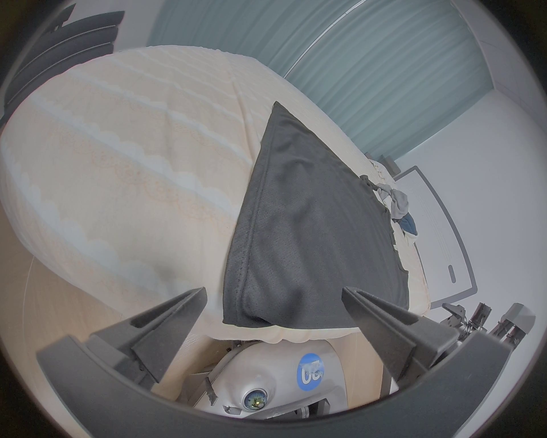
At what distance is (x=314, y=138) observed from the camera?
35.8cm

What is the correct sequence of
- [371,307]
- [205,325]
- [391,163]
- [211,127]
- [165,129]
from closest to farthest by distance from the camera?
[371,307] → [205,325] → [165,129] → [211,127] → [391,163]

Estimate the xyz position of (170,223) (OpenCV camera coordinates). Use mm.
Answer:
(-71, 3, 90)

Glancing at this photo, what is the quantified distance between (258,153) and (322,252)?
0.146m

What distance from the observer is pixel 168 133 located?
0.377ft

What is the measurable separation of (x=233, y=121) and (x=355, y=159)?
751 mm

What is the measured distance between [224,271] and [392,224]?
32.64 inches

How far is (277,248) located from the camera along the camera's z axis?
128mm

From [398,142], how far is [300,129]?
1997 mm

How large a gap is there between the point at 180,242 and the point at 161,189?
0.142 feet

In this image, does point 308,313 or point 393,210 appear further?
point 393,210

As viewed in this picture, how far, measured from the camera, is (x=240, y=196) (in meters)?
0.138

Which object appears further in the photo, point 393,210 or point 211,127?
point 393,210

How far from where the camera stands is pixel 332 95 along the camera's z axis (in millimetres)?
1130

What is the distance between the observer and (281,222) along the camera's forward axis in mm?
145

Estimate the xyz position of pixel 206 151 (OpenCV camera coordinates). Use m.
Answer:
(-0.068, -0.069, 0.136)

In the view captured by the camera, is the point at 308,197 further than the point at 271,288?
Yes

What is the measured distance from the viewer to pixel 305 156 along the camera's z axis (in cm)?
25.8

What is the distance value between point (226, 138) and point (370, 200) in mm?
479

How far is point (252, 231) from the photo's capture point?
0.122 m

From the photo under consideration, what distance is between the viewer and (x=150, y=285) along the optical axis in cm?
7.2

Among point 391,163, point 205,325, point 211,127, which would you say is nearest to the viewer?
point 205,325

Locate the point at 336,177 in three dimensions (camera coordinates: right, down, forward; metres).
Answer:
(0.142, -0.092, 0.311)
